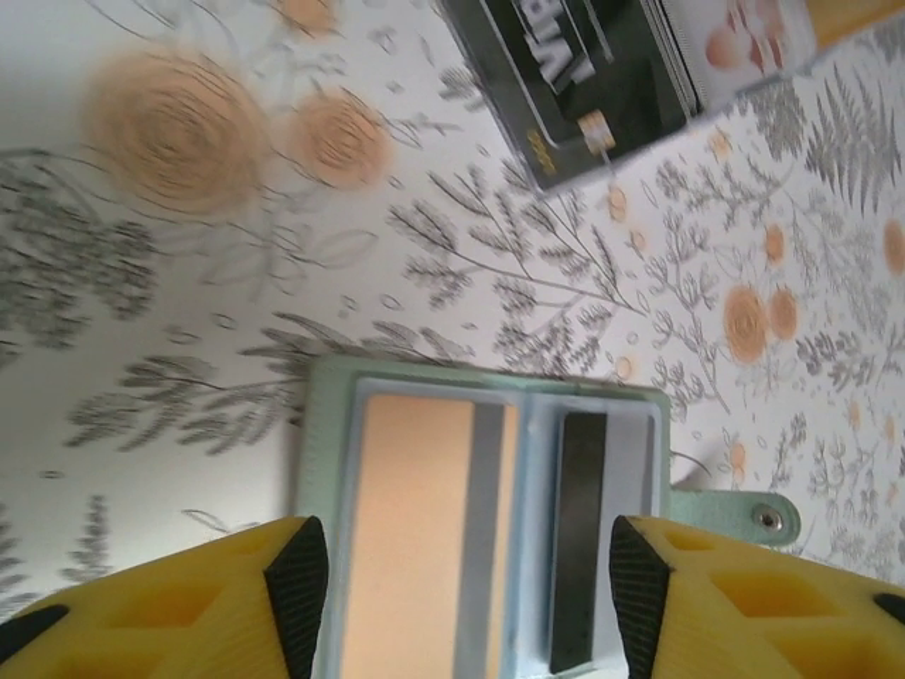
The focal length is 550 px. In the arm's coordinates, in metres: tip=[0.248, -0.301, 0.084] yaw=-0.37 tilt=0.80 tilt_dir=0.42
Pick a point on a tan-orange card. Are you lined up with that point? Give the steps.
Tan-orange card: pixel (410, 538)
Spot straight below the gripper: (332, 490)
Error right in the image ≈ 0.025 m
Error up in the image ≈ -0.016 m
Image right, in the arm's axes = (cos(yaw), sin(yaw)) = (cos(-0.37), sin(-0.37)) = (0.932, -0.362)
Image up, in the arm's axes = (-sin(yaw), cos(yaw)) = (0.362, 0.932)
Move = error right · image right + error up · image up = 0.025 · (0.932, -0.362) + (-0.016) · (0.362, 0.932) = (0.018, -0.024) m
Goal = tip + move = (0.248, -0.301) + (0.018, -0.024) = (0.266, -0.325) m
Distance to move = √(0.018² + (-0.024)²) = 0.030 m
Lined up (within 0.02 m)? 0.030 ≥ 0.02, so no
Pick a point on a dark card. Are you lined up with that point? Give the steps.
Dark card: pixel (577, 545)
Spot straight below the gripper: (332, 490)
Error right in the image ≈ 0.087 m
Error up in the image ≈ -0.028 m
Image right, in the arm's axes = (cos(yaw), sin(yaw)) = (cos(-0.37), sin(-0.37)) = (0.932, -0.362)
Image up, in the arm's axes = (-sin(yaw), cos(yaw)) = (0.362, 0.932)
Move = error right · image right + error up · image up = 0.087 · (0.932, -0.362) + (-0.028) · (0.362, 0.932) = (0.071, -0.058) m
Goal = tip + move = (0.248, -0.301) + (0.071, -0.058) = (0.319, -0.359) m
Distance to move = √(0.071² + (-0.058)²) = 0.092 m
Lined up (within 0.02 m)? 0.092 ≥ 0.02, so no
